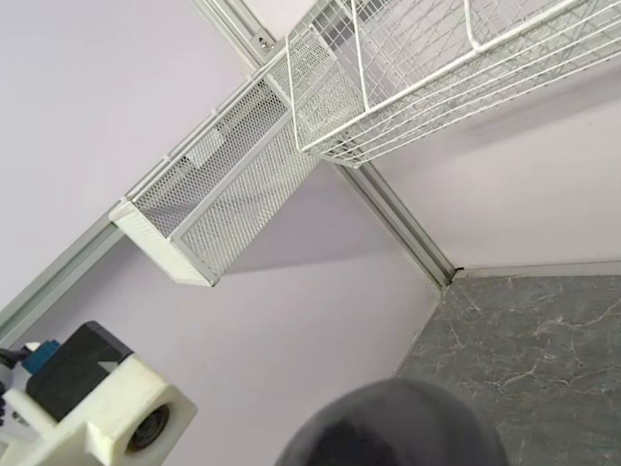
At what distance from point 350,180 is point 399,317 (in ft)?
0.696

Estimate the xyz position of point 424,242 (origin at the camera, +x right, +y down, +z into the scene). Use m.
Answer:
(0.182, 0.013, 0.745)

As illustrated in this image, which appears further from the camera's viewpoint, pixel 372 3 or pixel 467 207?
pixel 467 207

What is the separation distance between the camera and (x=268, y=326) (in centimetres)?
66.2

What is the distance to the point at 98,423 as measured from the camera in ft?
0.553

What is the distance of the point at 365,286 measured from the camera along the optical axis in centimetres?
72.6

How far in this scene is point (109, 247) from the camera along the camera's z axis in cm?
58.9

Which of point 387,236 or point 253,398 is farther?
point 387,236

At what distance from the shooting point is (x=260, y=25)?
65.0 cm

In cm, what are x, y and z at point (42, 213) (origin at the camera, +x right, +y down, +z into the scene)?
(-28.0, -1.9, 55.8)

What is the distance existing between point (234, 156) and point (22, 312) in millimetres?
275

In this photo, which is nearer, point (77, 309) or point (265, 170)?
point (265, 170)

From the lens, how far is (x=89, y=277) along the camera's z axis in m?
0.578

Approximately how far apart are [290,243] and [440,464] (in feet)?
2.041

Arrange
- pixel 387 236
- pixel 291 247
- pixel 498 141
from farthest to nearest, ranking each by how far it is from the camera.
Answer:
pixel 387 236
pixel 291 247
pixel 498 141

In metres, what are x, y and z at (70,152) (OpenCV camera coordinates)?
(-0.259, -0.082, 0.577)

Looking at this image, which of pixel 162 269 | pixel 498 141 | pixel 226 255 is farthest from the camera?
pixel 162 269

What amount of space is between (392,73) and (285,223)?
0.253 meters

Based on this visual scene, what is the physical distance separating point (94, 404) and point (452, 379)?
0.470 metres

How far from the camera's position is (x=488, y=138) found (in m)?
0.530

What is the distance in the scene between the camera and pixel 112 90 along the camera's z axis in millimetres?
603

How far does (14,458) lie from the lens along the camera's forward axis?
17.9cm

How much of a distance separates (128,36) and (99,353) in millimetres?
521
